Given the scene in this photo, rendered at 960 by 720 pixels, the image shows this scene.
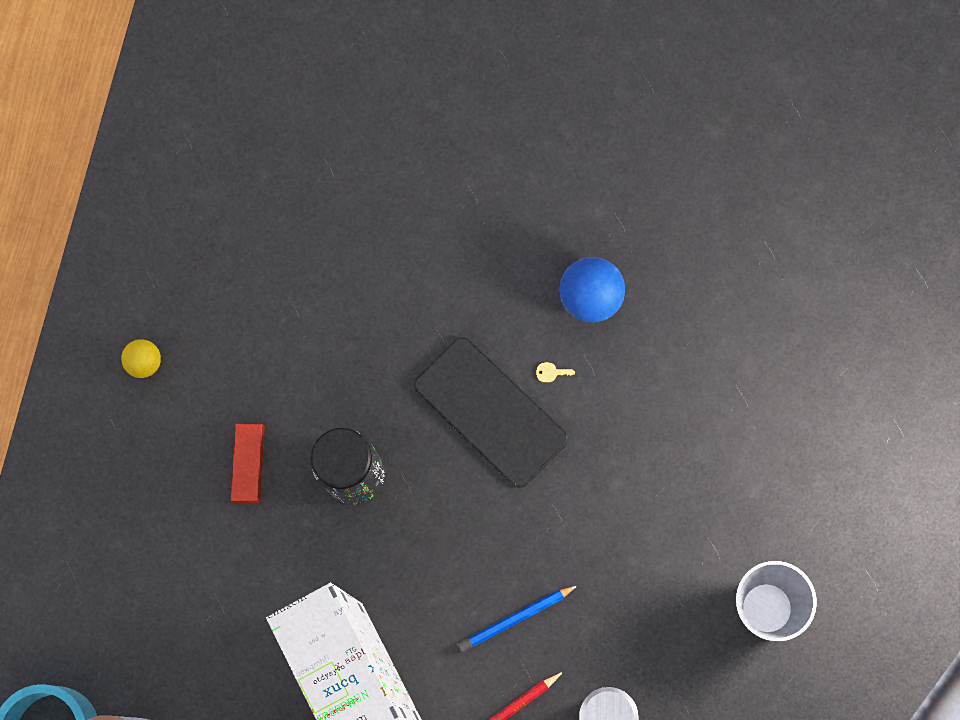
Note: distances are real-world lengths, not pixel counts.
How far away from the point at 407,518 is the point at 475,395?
0.469 feet

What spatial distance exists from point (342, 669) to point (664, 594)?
14.57 inches

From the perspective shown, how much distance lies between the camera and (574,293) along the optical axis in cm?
166.1

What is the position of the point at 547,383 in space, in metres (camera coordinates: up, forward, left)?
(-0.024, 1.702, -0.069)

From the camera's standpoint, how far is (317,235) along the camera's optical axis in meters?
1.754

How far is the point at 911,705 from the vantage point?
1.607 meters

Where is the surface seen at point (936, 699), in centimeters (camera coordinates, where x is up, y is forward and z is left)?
(-25.6, 125.3, -34.5)

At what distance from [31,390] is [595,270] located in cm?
60.1

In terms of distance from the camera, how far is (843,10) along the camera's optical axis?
1777mm

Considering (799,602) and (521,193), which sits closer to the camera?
(799,602)

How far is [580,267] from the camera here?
5.466 ft

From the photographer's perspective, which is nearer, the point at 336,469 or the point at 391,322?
the point at 336,469

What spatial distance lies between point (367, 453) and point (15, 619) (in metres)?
0.411

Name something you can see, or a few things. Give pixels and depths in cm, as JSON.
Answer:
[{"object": "block", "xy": [247, 463], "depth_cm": 168.7}]

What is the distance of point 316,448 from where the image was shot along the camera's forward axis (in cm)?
159.6

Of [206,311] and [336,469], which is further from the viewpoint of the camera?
[206,311]

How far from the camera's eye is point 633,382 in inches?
66.82

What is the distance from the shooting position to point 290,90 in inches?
70.64
